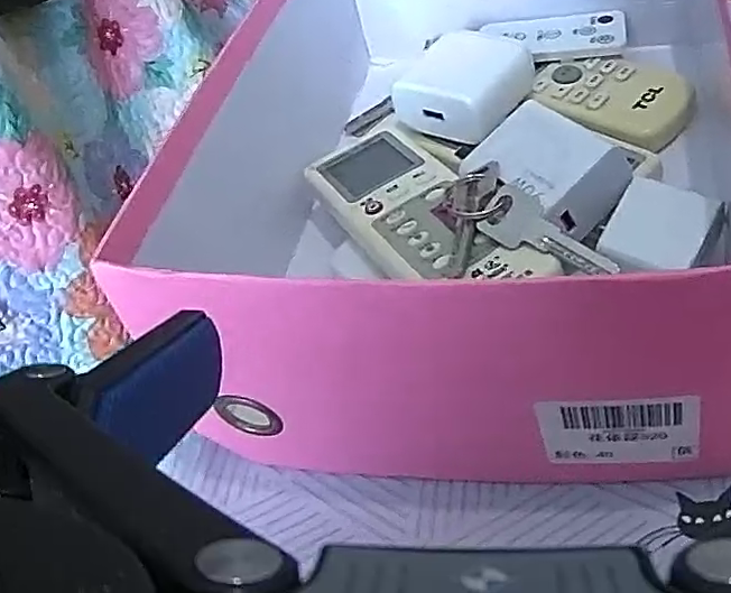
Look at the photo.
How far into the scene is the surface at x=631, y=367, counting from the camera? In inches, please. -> 8.9
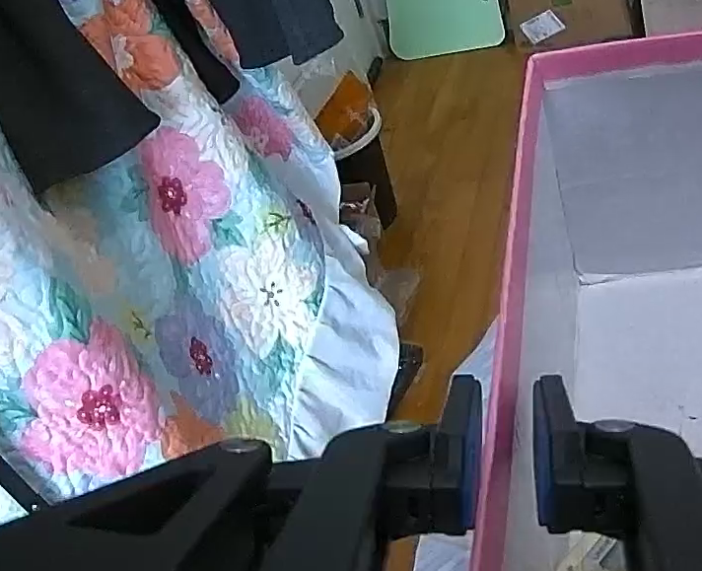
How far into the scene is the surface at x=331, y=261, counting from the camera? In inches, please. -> 43.1
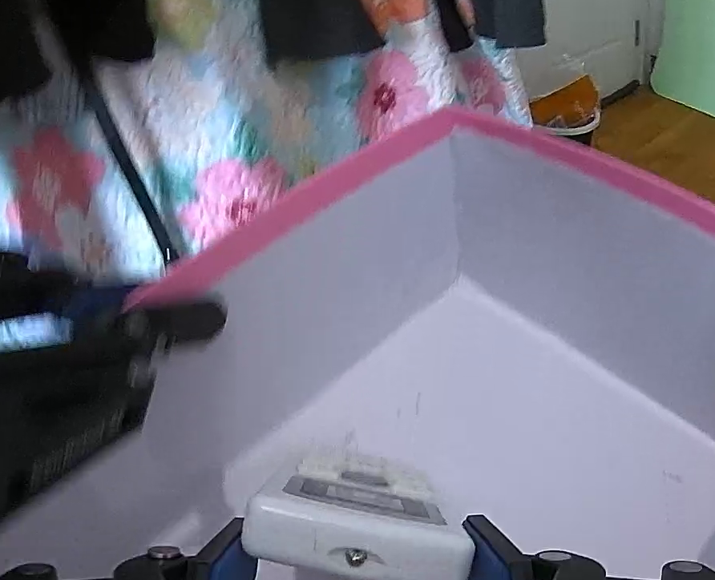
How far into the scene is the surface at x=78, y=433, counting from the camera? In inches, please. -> 5.3
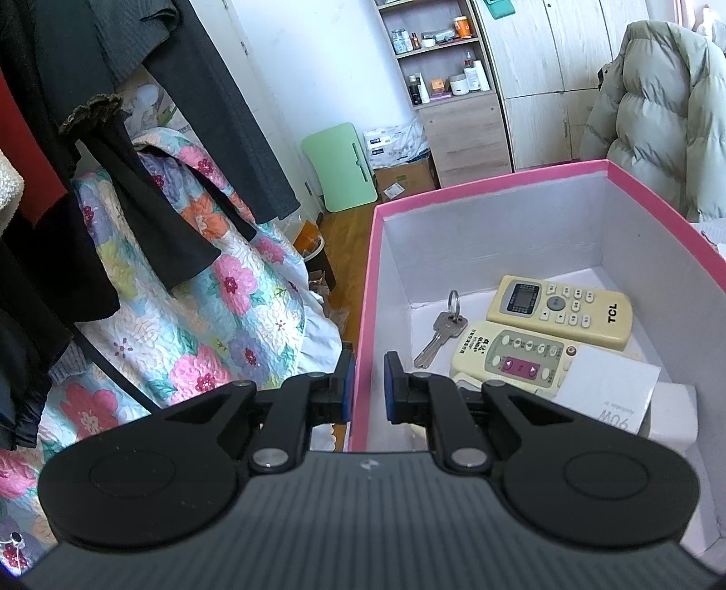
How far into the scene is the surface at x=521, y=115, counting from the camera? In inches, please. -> 61.8
